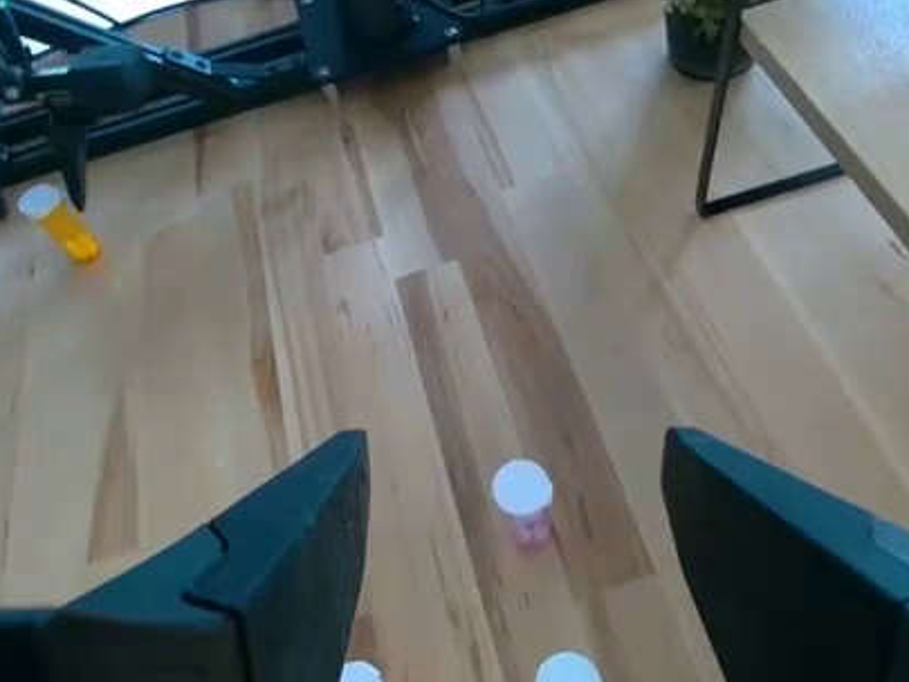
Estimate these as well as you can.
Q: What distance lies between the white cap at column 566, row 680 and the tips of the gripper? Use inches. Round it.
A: around 9 in
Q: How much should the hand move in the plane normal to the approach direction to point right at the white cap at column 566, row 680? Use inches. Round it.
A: 1 in to the right, 7 in down
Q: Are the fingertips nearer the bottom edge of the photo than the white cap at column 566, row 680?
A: no
